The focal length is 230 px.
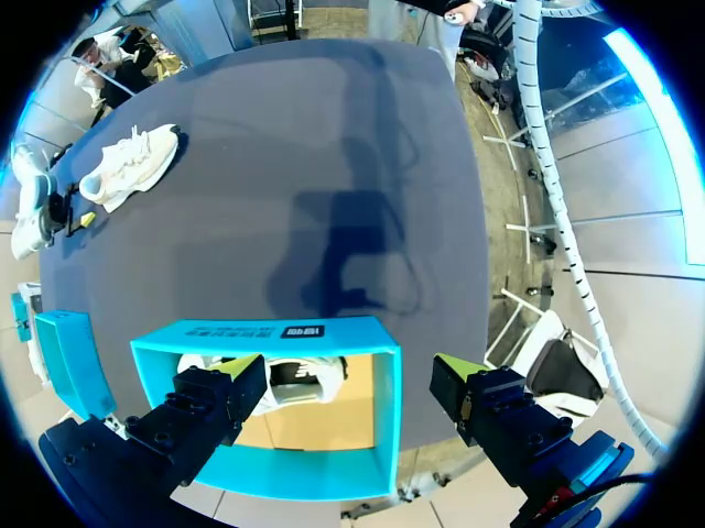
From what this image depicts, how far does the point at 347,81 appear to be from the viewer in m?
0.361

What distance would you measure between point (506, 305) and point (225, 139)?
63.43 inches

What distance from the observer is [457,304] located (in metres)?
0.392

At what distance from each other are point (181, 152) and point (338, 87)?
1.133ft

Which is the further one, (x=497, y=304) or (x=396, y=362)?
(x=497, y=304)

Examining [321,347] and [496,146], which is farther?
[496,146]

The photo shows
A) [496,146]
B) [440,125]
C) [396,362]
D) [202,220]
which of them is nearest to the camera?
[396,362]

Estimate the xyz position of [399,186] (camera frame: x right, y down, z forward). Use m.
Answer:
(0.083, -0.142, 0.376)

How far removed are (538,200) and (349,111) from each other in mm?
1670

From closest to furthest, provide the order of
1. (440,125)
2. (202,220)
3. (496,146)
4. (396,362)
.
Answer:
(396,362)
(202,220)
(440,125)
(496,146)

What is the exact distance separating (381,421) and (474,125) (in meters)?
1.692

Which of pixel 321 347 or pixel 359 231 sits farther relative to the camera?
pixel 359 231

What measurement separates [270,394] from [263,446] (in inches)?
10.07

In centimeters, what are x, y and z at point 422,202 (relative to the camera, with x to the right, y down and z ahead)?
(12.4, -11.6, 38.0)

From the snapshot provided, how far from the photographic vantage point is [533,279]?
50.13 inches

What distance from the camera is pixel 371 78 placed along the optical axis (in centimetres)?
36.5

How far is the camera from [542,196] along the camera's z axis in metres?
1.265

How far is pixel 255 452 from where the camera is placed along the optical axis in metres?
0.340

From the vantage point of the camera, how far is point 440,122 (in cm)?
38.0

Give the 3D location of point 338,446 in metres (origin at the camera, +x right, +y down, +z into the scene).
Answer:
(-0.025, 0.359, 0.373)

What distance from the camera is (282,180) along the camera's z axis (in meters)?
0.359

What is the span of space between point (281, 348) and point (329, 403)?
20.6cm

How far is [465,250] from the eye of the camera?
39.0 cm
